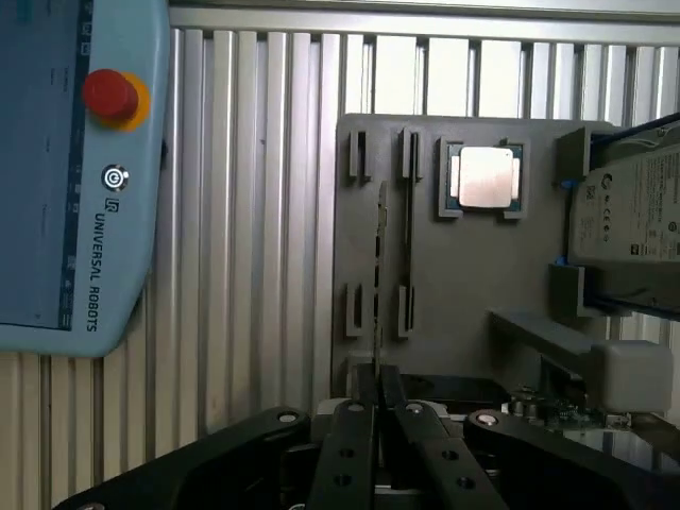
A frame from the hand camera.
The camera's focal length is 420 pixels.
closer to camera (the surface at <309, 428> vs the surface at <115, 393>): the surface at <309, 428>
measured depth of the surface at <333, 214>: 0.314 m
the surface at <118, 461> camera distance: 0.316 m
